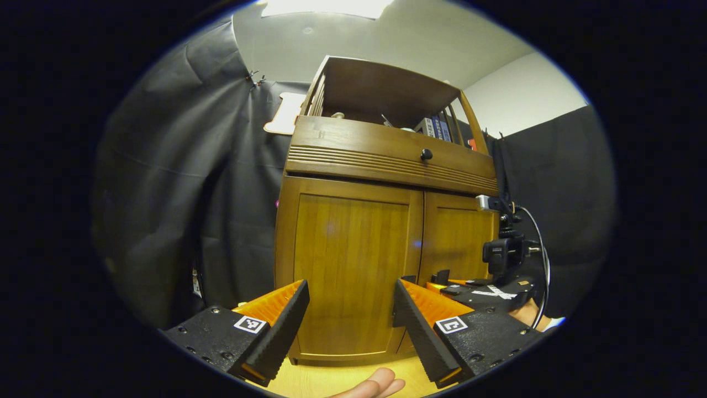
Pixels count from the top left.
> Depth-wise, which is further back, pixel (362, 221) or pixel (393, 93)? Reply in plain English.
Farther: pixel (393, 93)
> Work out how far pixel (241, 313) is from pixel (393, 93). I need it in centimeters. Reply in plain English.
roughly 79.0 cm
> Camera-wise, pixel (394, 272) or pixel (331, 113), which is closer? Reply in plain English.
The closer one is pixel (394, 272).
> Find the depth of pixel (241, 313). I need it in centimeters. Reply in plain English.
7.2 cm.
